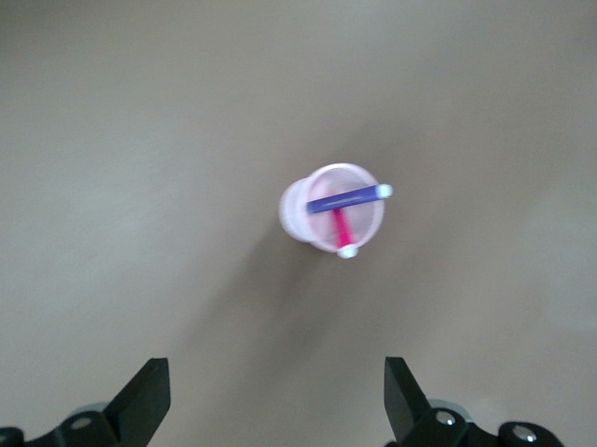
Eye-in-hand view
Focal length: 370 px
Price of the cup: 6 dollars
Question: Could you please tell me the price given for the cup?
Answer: The price given for the cup is 6 dollars.

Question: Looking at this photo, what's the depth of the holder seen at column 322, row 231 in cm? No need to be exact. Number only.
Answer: 39

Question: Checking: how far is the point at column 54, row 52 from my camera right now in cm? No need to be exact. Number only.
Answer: 39

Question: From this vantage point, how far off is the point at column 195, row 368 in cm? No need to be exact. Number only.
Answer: 44

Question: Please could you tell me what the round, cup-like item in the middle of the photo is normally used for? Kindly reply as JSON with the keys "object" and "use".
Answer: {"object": "cup-like container", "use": "holding drinks or small items"}

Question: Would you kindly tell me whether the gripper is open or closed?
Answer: The gripper is open, with its two jaws well apart.

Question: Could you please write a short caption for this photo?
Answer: A small pale container with two colourful sticks sits on a plain surface, seen from above a robot gripper.

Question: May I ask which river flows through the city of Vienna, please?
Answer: The Danube

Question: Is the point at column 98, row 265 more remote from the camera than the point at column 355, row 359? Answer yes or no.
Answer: no

